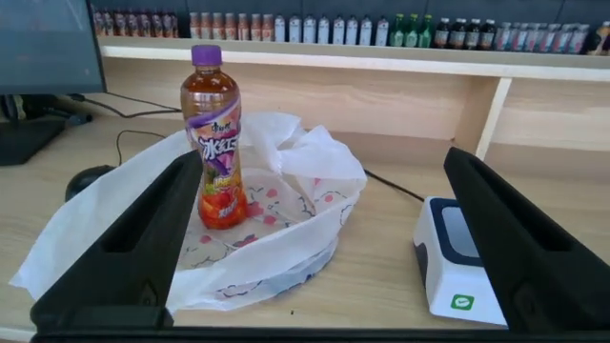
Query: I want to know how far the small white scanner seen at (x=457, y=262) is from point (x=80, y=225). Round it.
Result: 36 cm
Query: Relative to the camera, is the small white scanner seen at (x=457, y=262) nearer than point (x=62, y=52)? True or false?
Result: True
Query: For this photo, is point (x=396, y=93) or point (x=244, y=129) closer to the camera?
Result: Point (x=244, y=129)
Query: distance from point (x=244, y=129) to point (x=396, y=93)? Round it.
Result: 36 cm
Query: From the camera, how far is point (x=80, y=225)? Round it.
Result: 29 cm
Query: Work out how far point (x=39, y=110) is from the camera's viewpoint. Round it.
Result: 70 cm
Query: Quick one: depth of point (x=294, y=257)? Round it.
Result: 33 cm
